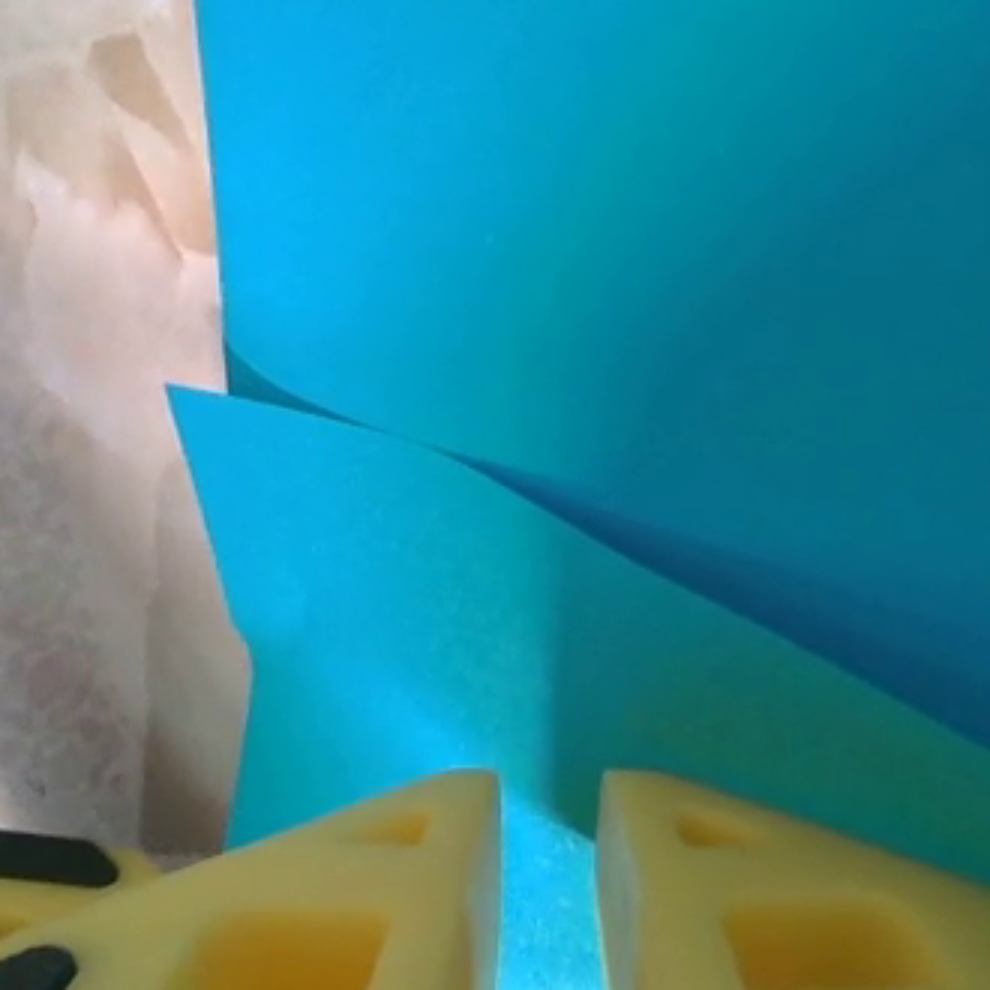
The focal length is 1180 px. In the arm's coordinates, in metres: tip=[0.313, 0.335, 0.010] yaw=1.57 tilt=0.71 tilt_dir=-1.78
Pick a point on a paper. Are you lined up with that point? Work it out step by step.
Paper: at (853, 97)
Where the gripper would land if it went straight down: (562, 823)
Offset right in the picture ≈ 0.021 m
Offset up in the picture ≈ 0.057 m
Picture right, in the arm's axes = (cos(yaw), sin(yaw)) = (cos(1.57), sin(1.57)) = (0.001, 1.000)
Picture up, in the arm's axes = (-sin(yaw), cos(yaw)) = (-1.000, 0.001)
Move = offset right × picture right + offset up × picture up = 0.021 × (0.001, 1.000) + 0.057 × (-1.000, 0.001) = (-0.057, 0.021) m
New position = tip + move = (0.313, 0.335) + (-0.057, 0.021) = (0.256, 0.356) m
Distance to move = √((-0.057)² + 0.021²) = 0.061 m
Lined up (within 0.02 m)? 0.061 ≥ 0.02, so no
